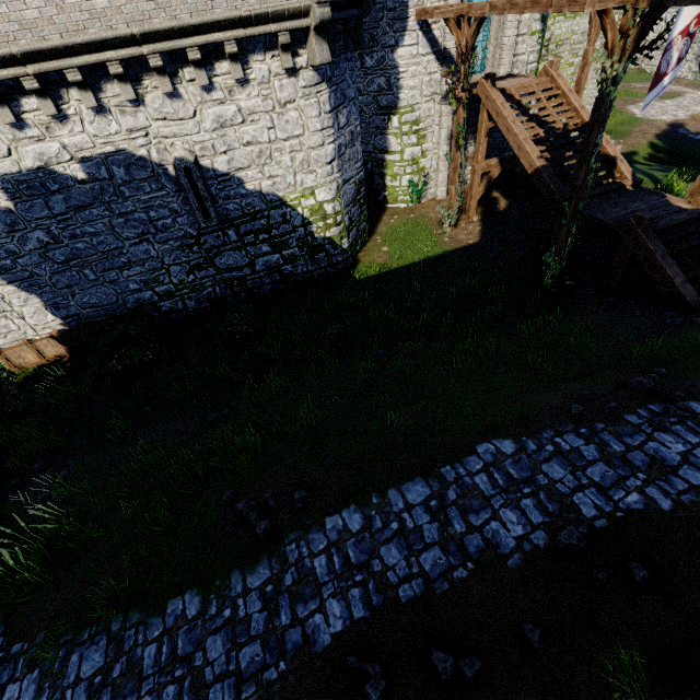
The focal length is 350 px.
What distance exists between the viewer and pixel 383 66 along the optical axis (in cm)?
1539

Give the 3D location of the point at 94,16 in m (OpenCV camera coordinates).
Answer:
(-6.00, -7.83, 8.23)

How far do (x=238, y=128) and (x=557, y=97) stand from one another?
503 inches

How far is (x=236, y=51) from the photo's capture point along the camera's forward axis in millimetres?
9586

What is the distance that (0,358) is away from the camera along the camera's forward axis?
12.6 metres

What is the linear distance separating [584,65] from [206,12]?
14478 mm

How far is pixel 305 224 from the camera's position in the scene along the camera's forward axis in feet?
45.0

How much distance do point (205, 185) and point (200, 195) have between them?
0.36m

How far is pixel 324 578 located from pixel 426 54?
1920 cm

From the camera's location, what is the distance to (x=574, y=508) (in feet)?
16.2

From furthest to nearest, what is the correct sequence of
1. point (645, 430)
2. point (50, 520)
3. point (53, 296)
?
point (53, 296) → point (50, 520) → point (645, 430)

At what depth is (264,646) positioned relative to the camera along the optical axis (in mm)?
4812

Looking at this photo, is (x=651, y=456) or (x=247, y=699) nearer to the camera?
(x=247, y=699)

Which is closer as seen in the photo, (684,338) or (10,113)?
(684,338)

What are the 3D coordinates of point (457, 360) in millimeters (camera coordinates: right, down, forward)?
(3129, 302, 10164)

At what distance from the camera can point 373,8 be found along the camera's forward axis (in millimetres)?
14203

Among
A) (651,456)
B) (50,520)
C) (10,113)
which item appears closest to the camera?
(651,456)

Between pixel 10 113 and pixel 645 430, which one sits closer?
pixel 645 430

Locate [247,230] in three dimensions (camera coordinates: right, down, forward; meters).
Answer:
(-3.82, -4.47, 13.07)

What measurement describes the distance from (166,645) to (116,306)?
11.7 m

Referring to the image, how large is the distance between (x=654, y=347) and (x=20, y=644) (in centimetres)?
1395

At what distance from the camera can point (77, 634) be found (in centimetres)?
577

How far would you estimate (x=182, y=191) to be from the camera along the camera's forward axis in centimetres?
1154
